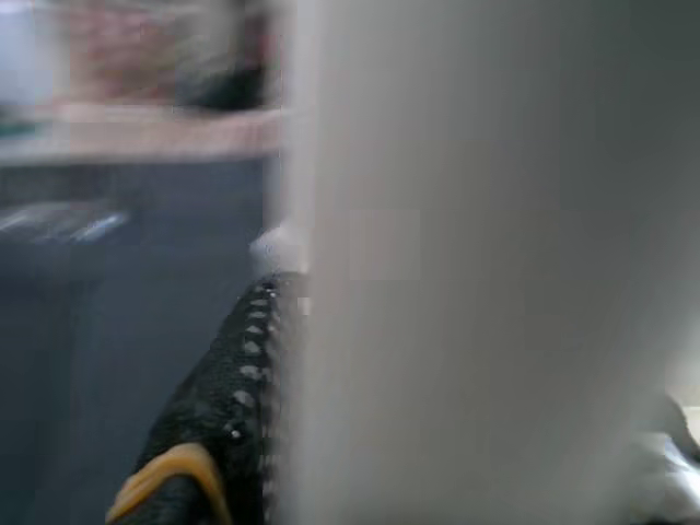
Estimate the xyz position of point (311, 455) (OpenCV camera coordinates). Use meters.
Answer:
(-0.006, 0.027, 0.060)

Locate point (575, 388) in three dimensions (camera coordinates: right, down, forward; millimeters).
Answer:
(27, 16, 53)

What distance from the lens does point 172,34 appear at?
0.887 metres

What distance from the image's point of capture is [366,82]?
4.7 centimetres

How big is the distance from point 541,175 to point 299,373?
4.0cm

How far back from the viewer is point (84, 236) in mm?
429

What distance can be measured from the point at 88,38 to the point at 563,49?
3.517ft

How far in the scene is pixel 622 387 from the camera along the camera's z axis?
53 mm

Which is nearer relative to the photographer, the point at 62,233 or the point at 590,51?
the point at 590,51

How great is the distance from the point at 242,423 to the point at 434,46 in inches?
2.11

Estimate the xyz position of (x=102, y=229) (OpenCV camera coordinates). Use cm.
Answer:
(-25.8, -2.9, 44.5)

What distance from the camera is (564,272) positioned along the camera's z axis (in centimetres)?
4.7

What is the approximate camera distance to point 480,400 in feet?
0.177

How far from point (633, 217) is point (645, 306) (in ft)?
0.035

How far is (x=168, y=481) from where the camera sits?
0.171ft

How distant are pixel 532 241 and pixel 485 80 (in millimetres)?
17

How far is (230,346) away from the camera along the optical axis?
7.9cm

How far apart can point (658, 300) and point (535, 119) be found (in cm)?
2.4

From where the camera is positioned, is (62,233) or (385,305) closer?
(385,305)

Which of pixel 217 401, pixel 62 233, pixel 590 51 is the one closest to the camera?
pixel 590 51

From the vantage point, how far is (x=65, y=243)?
1.358 feet

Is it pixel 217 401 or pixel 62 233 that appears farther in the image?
pixel 62 233

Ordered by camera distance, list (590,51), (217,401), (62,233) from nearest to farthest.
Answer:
1. (590,51)
2. (217,401)
3. (62,233)
